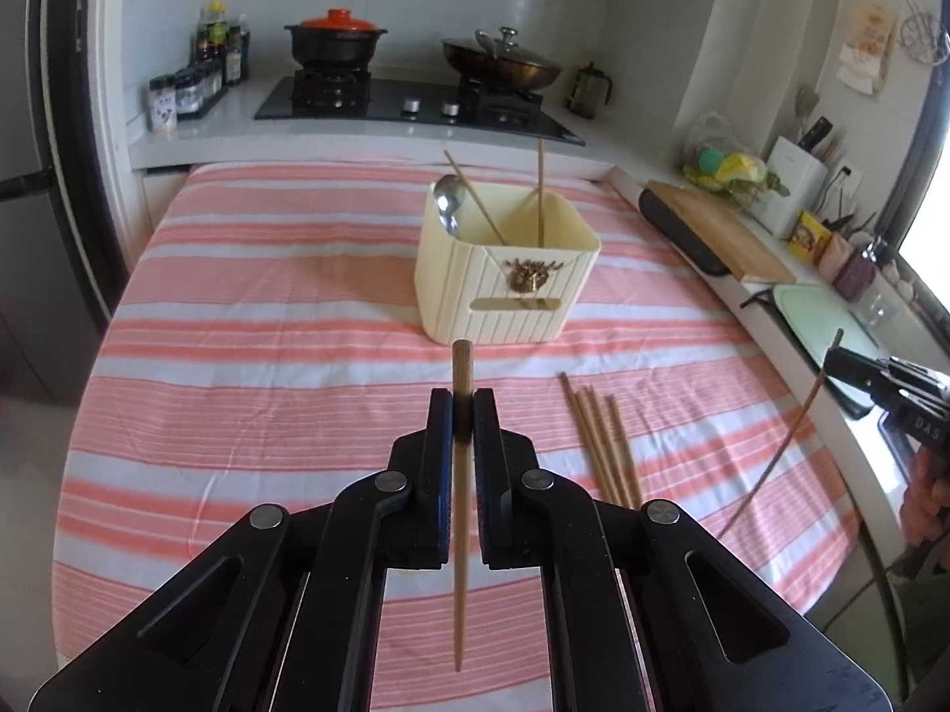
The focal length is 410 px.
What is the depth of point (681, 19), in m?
0.785
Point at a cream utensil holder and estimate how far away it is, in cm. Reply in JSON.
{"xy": [481, 291], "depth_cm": 37.2}
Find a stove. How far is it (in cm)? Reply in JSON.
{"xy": [474, 105], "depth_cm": 92.9}
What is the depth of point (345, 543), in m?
0.054
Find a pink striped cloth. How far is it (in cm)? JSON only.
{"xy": [266, 359], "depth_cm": 34.9}
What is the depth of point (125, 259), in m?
0.607
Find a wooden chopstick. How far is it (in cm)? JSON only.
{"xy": [794, 427], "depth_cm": 39.8}
